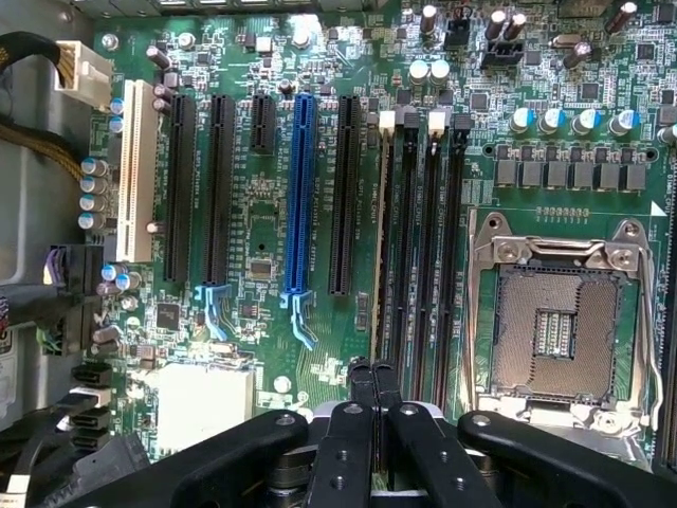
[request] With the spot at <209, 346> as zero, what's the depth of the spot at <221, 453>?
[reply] -12.0 centimeters
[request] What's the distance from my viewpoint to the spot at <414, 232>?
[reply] 19.0 centimeters
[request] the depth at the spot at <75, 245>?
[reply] 20.1 centimeters
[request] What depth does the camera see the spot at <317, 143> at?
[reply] 19.7 centimeters
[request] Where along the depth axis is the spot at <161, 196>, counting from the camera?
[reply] 20.9 centimeters
